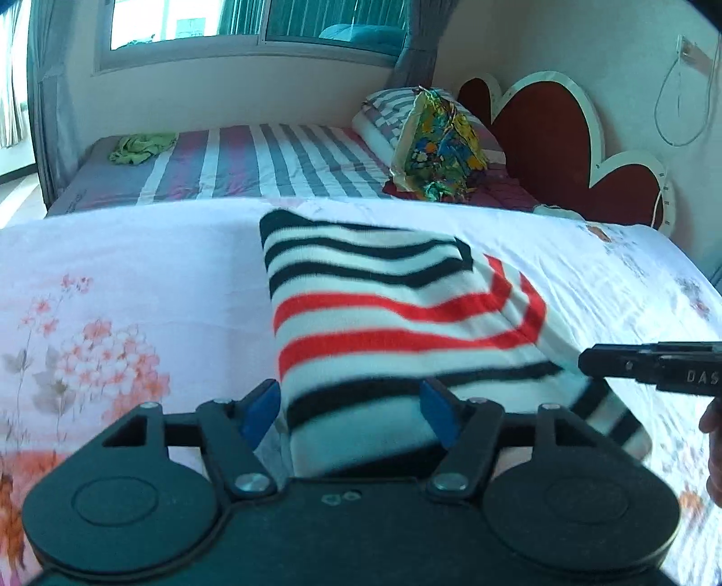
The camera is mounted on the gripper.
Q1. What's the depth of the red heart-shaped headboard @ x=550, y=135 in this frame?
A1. Roughly 1.106 m from the viewpoint.

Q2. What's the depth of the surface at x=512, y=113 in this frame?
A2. Roughly 1.267 m from the viewpoint.

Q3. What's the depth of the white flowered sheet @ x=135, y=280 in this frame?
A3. Roughly 0.233 m from the viewpoint.

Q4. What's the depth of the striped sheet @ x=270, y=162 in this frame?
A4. Roughly 1.102 m from the viewpoint.

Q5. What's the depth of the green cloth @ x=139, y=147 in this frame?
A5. Roughly 1.049 m from the viewpoint.

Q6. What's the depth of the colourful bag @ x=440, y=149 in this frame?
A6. Roughly 1.141 m from the viewpoint.

